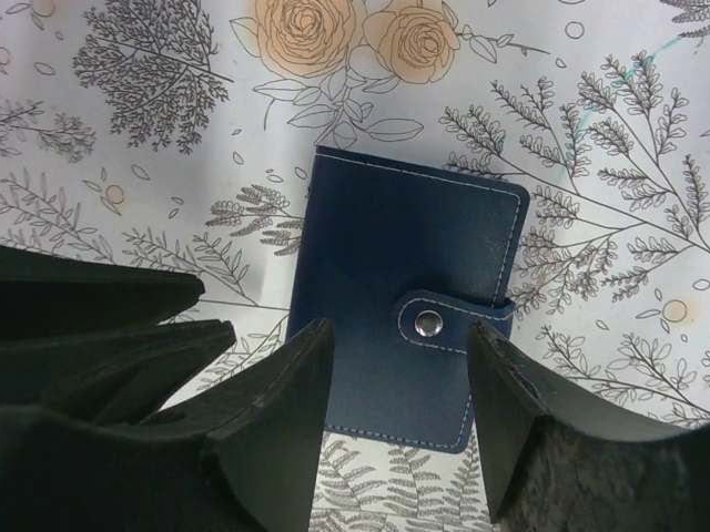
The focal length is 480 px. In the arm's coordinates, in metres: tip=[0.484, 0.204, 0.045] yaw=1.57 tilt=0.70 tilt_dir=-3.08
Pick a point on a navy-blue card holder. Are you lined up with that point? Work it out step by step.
Navy-blue card holder: pixel (393, 255)
Going straight down, the gripper lands at: (402, 315)
Gap right in the image ≈ -0.003 m
Gap up in the image ≈ 0.021 m
Image right, in the arm's axes = (cos(yaw), sin(yaw)) = (cos(1.57), sin(1.57)) = (0.001, 1.000)
Image up, in the arm's axes = (-sin(yaw), cos(yaw)) = (-1.000, 0.001)
Move = gap right × image right + gap up × image up = -0.003 × (0.001, 1.000) + 0.021 × (-1.000, 0.001) = (-0.021, -0.003) m
New position = tip + move = (0.484, 0.204) + (-0.021, -0.003) = (0.463, 0.201) m
Distance to move = √((-0.021)² + (-0.003)²) = 0.021 m
Lined up (within 0.02 m)? 0.021 ≥ 0.02, so no
